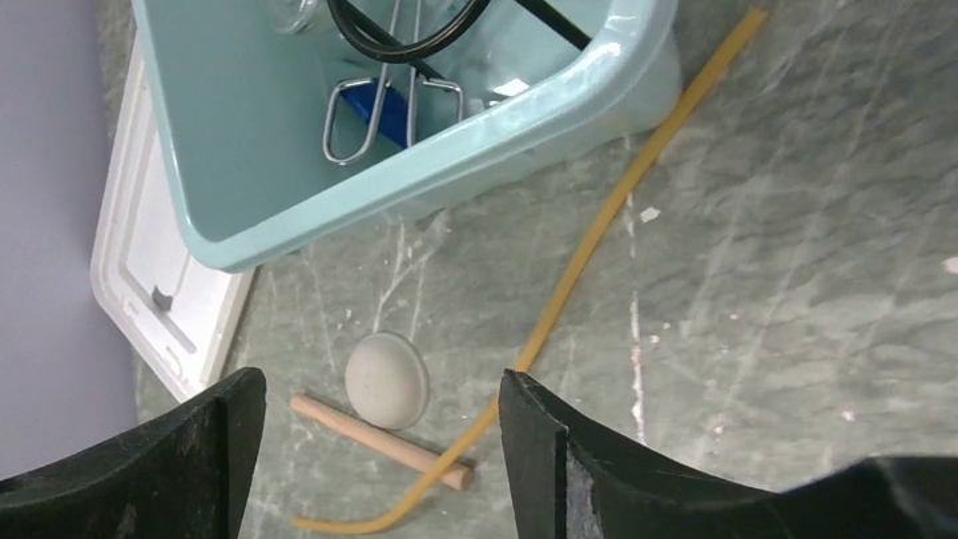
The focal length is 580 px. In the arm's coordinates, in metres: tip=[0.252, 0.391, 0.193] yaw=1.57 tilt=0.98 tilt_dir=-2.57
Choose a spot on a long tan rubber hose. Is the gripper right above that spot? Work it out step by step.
Long tan rubber hose: pixel (744, 32)
Going straight down, the gripper lands at: (619, 327)
Offset right in the image ≈ 0.050 m
Offset up in the image ≈ 0.130 m
Image right, in the arm's axes = (cos(yaw), sin(yaw)) = (cos(1.57), sin(1.57)) = (0.001, 1.000)
Image up, in the arm's axes = (-sin(yaw), cos(yaw)) = (-1.000, 0.001)
Move = offset right × image right + offset up × image up = 0.050 × (0.001, 1.000) + 0.130 × (-1.000, 0.001) = (-0.130, 0.050) m
New position = tip + move = (0.252, 0.391) + (-0.130, 0.050) = (0.122, 0.441) m
Distance to move = √((-0.130)² + 0.050²) = 0.139 m
Lined up (within 0.02 m)? 0.139 ≥ 0.02, so no
